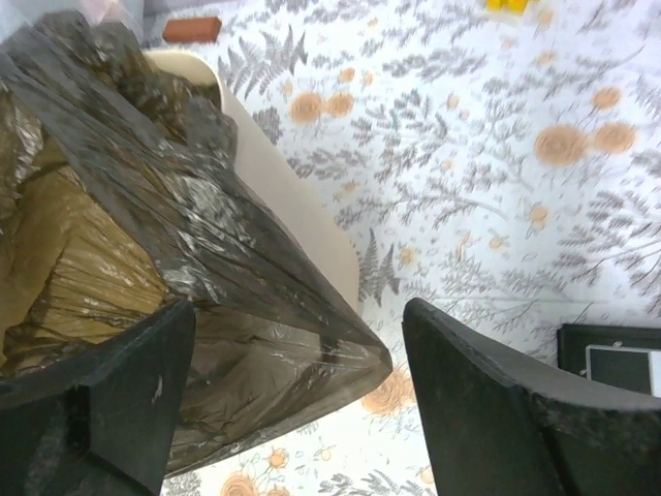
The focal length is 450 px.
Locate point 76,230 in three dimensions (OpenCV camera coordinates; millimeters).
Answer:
(-183, -12, 310)

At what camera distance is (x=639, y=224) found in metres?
0.366

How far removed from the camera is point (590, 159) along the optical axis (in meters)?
0.393

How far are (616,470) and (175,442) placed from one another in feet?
0.541

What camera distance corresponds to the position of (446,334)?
0.362ft

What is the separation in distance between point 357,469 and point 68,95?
352mm

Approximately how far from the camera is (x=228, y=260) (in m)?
0.180

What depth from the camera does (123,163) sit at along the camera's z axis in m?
0.186

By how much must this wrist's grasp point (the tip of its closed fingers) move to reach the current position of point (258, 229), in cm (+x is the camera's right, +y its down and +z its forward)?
(-1.9, -2.7, 3.5)

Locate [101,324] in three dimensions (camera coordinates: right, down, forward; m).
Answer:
(-0.157, 0.053, 0.294)

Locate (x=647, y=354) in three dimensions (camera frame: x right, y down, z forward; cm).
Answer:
(21.0, 7.1, 30.9)

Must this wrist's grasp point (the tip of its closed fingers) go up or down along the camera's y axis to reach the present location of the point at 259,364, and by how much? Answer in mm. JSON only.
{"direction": "down", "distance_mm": 32}

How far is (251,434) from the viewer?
0.677ft

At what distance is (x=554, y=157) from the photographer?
0.404m

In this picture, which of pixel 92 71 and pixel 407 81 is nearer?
pixel 92 71

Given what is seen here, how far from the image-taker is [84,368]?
84mm

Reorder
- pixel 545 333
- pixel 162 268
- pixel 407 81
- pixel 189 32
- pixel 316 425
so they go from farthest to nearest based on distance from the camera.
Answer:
pixel 189 32 > pixel 407 81 > pixel 316 425 > pixel 545 333 > pixel 162 268

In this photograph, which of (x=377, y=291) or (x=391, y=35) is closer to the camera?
(x=377, y=291)

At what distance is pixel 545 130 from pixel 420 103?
0.120 metres

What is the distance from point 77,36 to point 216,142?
0.114 m

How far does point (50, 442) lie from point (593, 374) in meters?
0.342

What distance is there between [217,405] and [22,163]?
0.658 ft

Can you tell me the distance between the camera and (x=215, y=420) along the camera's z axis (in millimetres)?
192

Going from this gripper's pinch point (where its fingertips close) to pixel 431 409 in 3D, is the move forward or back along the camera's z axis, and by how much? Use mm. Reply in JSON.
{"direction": "back", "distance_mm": 28}

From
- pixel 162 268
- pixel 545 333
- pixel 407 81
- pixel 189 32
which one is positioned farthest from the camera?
pixel 189 32

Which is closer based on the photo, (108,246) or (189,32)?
(108,246)

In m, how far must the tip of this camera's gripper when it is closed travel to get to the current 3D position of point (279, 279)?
0.038
